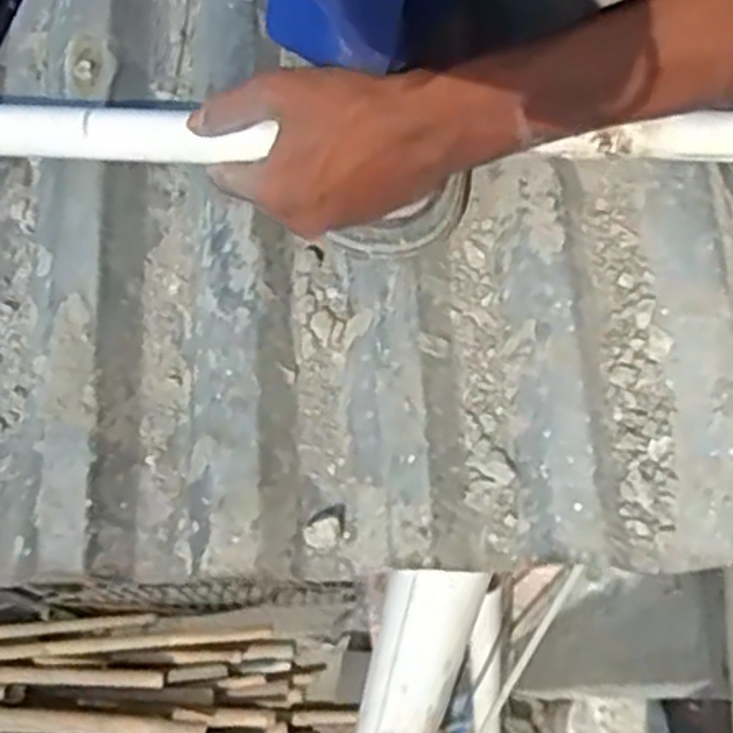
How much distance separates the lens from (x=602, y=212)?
20.60 inches

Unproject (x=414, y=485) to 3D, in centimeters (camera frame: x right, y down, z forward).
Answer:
(2.5, 5.8, 47.4)

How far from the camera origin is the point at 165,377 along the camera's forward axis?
51.1cm

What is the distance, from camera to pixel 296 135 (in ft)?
1.346

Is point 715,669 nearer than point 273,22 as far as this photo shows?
No

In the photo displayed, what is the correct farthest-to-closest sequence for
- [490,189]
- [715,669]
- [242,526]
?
[715,669] > [490,189] > [242,526]

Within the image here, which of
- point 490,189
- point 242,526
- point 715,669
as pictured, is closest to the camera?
point 242,526

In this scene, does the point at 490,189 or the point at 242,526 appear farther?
the point at 490,189

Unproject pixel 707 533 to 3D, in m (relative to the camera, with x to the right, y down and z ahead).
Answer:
(0.173, 0.084, 0.475)

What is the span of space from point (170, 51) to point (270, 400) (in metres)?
0.227

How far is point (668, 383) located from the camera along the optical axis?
495mm

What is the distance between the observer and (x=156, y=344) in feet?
1.696

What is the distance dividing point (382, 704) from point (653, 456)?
592mm

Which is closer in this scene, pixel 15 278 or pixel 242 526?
pixel 242 526

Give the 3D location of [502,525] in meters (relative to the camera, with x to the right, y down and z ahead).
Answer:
(0.070, 0.080, 0.487)

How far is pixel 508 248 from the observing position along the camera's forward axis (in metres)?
0.512

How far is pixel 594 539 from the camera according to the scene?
463mm

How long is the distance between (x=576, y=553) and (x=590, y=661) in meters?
1.749

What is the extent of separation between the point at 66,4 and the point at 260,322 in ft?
0.757

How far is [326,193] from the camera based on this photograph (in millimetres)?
413

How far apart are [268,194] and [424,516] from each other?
174 mm

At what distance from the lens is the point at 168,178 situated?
0.535m

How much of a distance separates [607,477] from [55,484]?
0.273m
